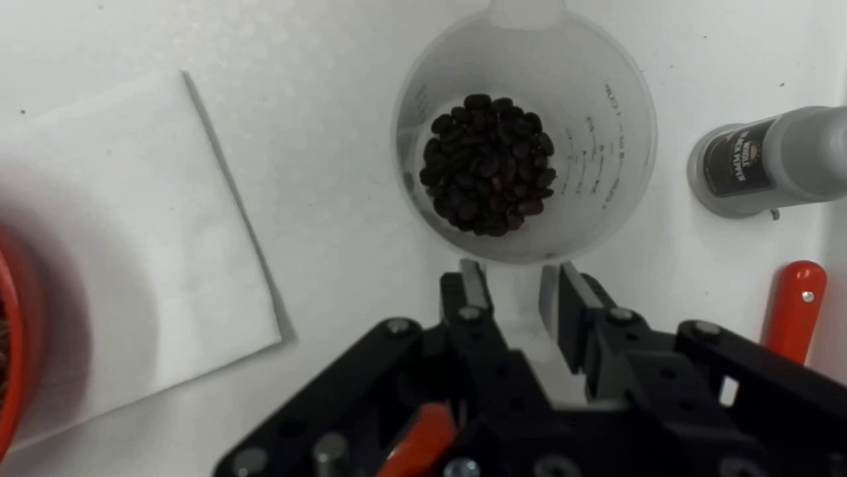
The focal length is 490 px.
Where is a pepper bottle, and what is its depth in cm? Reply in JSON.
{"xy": [741, 168], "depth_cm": 21.5}
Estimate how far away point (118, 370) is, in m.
0.236
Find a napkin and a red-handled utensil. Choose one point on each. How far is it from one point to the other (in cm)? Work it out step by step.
Napkin: pixel (159, 265), depth ≈ 23.6 cm
Red-handled utensil: pixel (797, 305), depth ≈ 24.0 cm
Offset in the image plane ≈ 31.4 cm
Depth offset = 24.0 − 23.6 = 0.4 cm
Distance = √(offset in the image plane² + depth offset²) = √(31.4² + 0.4²) = 31.4 cm
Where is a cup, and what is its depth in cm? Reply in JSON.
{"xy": [599, 212], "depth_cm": 17.7}
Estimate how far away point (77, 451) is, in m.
0.244
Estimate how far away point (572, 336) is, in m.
0.146
